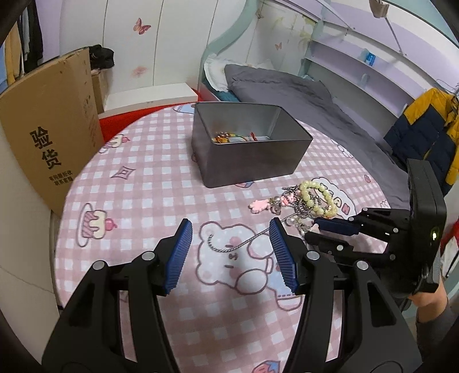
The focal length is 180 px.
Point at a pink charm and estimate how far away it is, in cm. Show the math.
Position in the image: (257, 206)
Edge pixels: (250, 209), (269, 202)
Span in pixels = sqrt((269 - 250)**2 + (209 - 202)**2) = 20 px
Real span ~ 2.4 cm
Depth = focal length * real span / span in pixels = 180 * 2.4 / 20 = 21.6 cm
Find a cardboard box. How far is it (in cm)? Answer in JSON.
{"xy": [99, 78], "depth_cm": 66.0}
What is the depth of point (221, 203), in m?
0.201
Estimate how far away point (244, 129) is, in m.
0.284
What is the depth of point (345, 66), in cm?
117.3
